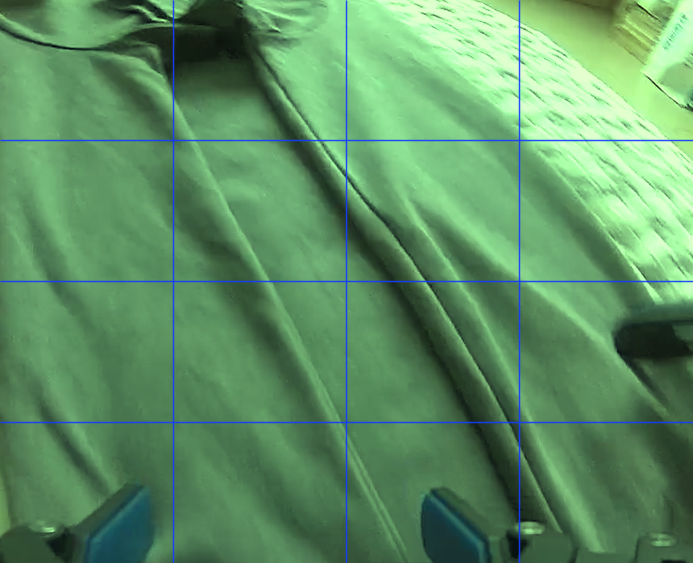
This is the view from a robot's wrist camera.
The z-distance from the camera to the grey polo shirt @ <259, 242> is 22.9 centimeters.
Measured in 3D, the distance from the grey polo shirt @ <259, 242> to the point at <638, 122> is 32.9 centimeters.
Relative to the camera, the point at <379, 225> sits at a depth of 23.6 centimeters.
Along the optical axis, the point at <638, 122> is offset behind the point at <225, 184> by 15.7 centimeters.
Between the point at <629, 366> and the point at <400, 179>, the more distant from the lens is the point at <400, 179>.
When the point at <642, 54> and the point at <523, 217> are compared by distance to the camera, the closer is the point at <523, 217>.
